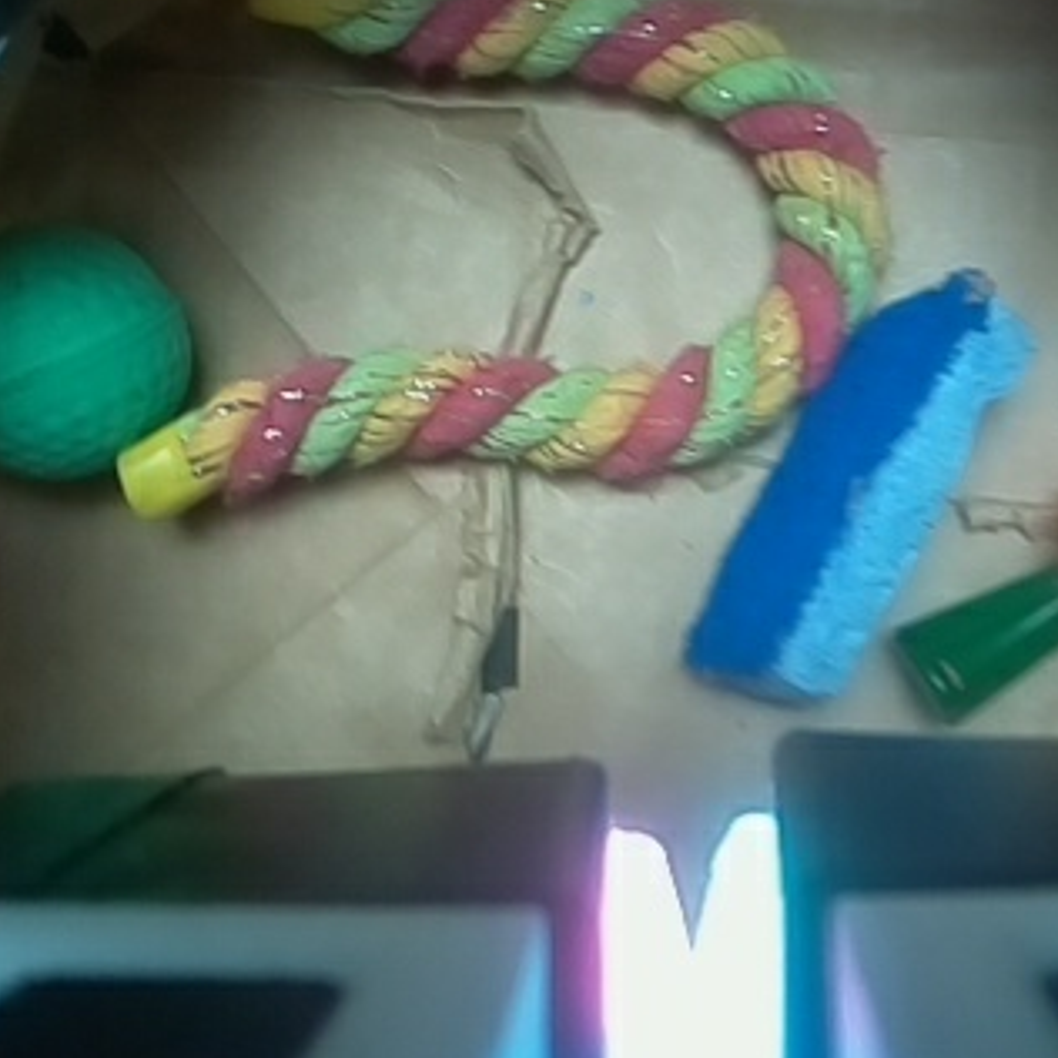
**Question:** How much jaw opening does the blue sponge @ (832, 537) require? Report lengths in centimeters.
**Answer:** 2.6

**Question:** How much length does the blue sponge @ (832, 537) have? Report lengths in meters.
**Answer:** 0.074

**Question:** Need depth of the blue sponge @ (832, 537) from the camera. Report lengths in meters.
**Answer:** 0.169

